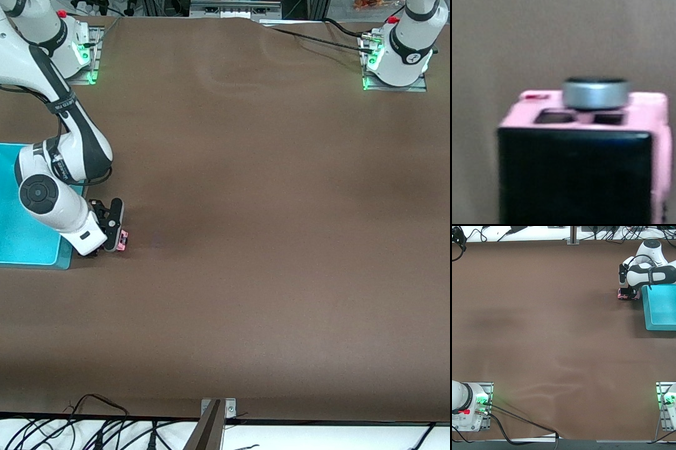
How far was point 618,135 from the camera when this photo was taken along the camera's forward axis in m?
0.120

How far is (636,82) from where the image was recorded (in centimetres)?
16.2

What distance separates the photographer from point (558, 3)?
16.2cm

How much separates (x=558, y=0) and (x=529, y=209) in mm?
76

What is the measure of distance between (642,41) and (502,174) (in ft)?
0.228

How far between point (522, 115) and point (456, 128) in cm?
4.8

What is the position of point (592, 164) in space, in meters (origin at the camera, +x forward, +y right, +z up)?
(0.122, 0.008, -0.014)

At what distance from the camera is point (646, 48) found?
0.160m

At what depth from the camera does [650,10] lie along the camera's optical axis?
0.158 meters

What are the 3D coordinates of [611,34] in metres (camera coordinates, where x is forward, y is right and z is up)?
(0.161, 0.017, 0.028)

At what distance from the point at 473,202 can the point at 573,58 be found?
6.8 centimetres

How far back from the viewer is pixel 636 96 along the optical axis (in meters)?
0.155

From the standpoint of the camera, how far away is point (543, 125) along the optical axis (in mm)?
126

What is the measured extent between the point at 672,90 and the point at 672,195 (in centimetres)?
3.9

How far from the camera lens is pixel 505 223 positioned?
12.9 cm

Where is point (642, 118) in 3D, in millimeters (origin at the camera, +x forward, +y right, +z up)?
(129, 23, -2)

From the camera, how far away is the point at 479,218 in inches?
7.05
